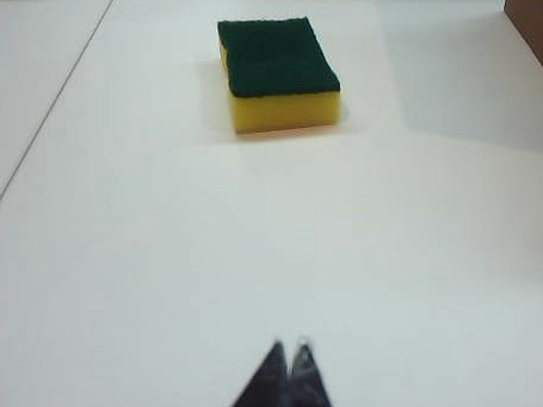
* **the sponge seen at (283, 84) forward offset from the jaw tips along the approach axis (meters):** 0.255
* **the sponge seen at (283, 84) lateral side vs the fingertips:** left
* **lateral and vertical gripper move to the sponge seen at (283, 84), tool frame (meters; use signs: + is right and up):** -0.031, -0.052
